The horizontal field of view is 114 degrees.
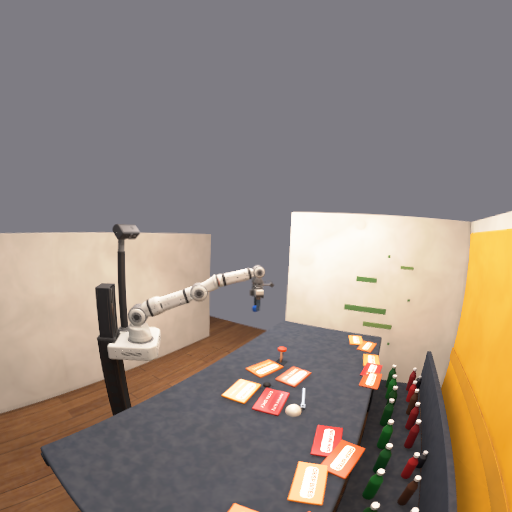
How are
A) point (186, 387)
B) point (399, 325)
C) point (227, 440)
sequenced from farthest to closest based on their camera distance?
point (399, 325) → point (186, 387) → point (227, 440)

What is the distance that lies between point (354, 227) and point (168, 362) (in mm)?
2708

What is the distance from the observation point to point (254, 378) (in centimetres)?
141.9

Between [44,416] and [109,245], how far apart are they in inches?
72.10

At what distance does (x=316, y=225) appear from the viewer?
276.9 centimetres

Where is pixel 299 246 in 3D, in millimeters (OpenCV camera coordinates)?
(490, -107, 2882)

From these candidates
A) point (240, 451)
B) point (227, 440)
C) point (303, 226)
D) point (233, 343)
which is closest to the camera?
point (240, 451)

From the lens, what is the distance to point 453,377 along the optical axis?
4.571 feet

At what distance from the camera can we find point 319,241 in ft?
9.061

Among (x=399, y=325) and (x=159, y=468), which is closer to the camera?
(x=159, y=468)

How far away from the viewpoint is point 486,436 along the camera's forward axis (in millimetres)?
622

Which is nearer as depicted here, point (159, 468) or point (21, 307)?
point (159, 468)

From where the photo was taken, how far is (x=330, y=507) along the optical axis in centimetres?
52.8

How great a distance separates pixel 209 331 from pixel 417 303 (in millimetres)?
3144

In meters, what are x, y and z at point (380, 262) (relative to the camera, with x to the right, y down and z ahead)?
(1.277, 0.067, 2.440)

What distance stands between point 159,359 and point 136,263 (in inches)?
50.46

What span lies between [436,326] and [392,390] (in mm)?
1091

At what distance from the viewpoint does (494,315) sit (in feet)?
3.111

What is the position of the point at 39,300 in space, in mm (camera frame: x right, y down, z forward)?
(-1914, 393, 1696)

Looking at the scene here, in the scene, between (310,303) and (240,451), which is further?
(310,303)

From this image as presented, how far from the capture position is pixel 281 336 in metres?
2.106

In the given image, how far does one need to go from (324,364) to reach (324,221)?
1.600m

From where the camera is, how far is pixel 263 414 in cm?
107.8
